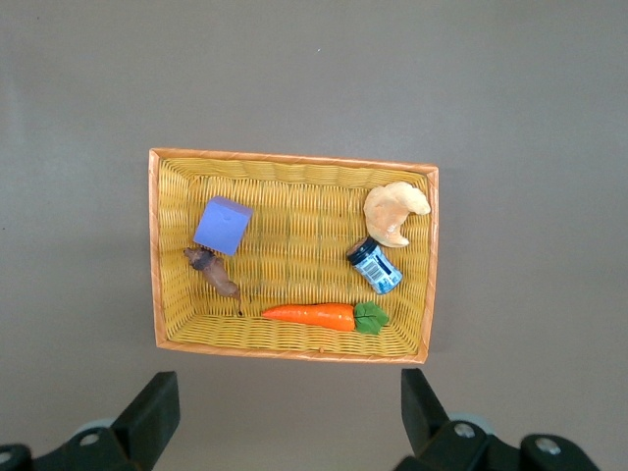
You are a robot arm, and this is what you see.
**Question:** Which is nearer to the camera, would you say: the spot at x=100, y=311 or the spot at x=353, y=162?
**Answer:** The spot at x=353, y=162

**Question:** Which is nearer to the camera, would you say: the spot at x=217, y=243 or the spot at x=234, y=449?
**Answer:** The spot at x=217, y=243

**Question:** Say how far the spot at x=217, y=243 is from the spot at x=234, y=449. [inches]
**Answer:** 14.1 inches

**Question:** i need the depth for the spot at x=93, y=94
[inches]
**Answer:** 22.0 inches

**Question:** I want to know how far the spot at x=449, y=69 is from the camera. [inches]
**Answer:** 21.9 inches

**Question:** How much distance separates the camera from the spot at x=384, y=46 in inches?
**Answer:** 21.8 inches

